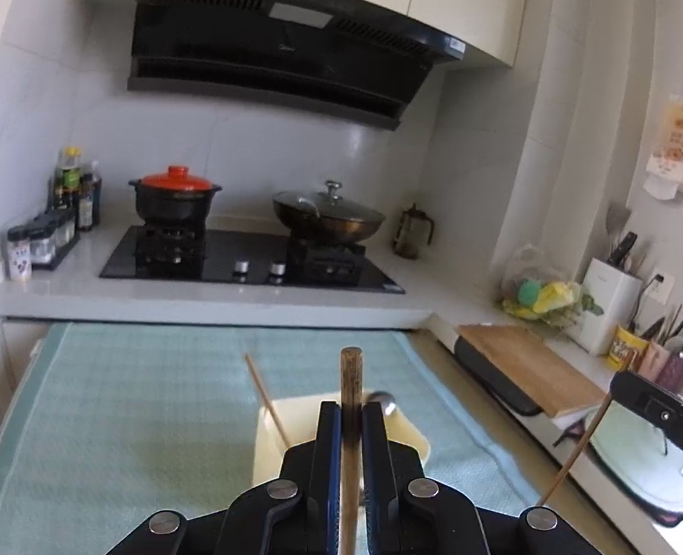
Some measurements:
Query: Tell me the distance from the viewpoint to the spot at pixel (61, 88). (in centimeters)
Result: 76.0 cm
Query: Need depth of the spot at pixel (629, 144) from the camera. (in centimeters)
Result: 84.0 cm
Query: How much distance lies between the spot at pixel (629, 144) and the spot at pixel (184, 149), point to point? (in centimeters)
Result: 135.3 cm
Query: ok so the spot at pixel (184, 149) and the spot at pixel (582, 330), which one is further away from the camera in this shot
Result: the spot at pixel (184, 149)
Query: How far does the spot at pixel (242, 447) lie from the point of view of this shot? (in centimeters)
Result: 46.5 cm
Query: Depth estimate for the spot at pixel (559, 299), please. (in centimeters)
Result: 87.9 cm
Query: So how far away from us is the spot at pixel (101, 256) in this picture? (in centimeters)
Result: 80.8 cm
